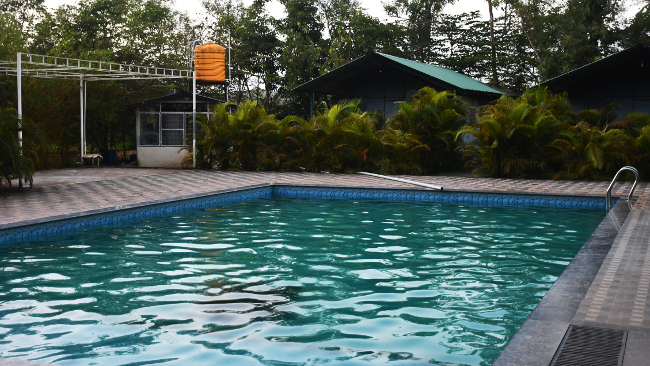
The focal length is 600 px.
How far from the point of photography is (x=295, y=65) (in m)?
27.9

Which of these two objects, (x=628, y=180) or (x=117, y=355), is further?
(x=628, y=180)

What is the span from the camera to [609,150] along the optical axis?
43.8ft

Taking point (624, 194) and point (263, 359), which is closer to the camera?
point (263, 359)

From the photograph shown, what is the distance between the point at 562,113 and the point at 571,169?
168 centimetres

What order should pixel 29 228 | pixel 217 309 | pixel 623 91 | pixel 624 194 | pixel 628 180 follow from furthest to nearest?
1. pixel 623 91
2. pixel 628 180
3. pixel 624 194
4. pixel 29 228
5. pixel 217 309

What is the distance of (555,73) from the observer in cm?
2798

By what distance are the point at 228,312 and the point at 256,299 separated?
40cm

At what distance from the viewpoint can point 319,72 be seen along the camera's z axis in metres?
28.7

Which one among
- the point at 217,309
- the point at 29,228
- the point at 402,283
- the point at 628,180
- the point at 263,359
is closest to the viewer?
the point at 263,359

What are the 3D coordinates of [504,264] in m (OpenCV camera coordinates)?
(1.84, 0.84, 6.16)

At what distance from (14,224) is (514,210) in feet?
25.1

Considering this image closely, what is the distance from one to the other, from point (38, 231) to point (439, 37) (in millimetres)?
29237

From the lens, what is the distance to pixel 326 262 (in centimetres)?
629

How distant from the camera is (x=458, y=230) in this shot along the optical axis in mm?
8271

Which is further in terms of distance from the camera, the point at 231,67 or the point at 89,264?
the point at 231,67

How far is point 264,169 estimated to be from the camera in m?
16.3

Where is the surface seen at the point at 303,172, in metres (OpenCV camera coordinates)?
(-0.59, -0.30, 16.26)

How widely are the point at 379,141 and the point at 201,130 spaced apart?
5313mm

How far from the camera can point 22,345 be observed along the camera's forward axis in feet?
12.5

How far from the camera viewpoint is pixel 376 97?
21231 millimetres

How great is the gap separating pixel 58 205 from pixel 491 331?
699cm

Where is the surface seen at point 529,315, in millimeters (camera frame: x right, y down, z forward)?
(1295, 837, 3782)
